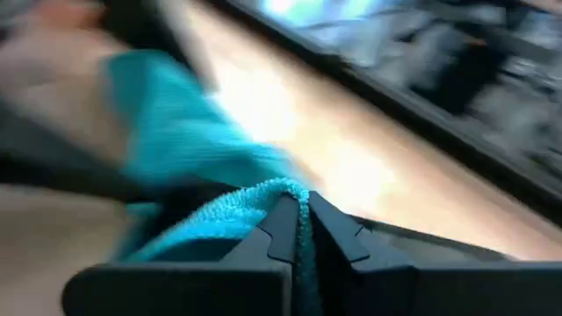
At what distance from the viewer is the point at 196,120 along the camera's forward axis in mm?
142

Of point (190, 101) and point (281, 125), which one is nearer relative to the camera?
point (190, 101)

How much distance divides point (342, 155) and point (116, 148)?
14.7cm

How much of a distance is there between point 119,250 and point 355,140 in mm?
178

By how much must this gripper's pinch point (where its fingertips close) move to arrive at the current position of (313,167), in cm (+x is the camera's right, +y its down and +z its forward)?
(1.2, -1.2, 8.4)

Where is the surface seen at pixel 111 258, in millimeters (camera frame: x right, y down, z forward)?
(-70, 42, 118)

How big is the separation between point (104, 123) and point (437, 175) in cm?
23.9

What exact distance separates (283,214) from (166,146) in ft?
0.254

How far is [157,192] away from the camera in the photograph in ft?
0.412

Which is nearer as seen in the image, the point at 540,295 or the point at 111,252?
the point at 540,295

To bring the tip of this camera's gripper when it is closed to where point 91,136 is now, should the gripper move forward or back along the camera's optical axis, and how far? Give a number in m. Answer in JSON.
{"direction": "forward", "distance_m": 0.049}

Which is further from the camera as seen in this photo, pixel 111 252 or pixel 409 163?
pixel 409 163

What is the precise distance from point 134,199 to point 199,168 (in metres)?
0.030

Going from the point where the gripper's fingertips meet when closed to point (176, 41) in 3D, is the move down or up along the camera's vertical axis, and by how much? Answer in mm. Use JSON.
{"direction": "up", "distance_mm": 84}

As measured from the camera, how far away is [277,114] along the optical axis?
8.91 inches

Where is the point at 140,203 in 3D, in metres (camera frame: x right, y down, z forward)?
(-0.061, 0.020, 0.124)

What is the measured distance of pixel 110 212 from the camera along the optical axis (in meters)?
0.132

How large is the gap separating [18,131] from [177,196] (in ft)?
0.195

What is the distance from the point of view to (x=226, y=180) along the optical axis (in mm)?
129

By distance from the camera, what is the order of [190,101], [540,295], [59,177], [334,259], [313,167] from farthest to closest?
[313,167] → [190,101] → [59,177] → [334,259] → [540,295]

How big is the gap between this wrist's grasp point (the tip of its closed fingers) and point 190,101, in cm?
8.2

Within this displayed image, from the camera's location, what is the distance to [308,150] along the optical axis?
0.205 m

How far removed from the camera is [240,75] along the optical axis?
0.834ft

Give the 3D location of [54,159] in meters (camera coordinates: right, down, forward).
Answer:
(-0.080, 0.001, 0.100)

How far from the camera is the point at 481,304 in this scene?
36 millimetres

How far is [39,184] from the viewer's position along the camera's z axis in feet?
0.323

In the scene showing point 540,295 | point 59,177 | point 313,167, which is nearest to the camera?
point 540,295
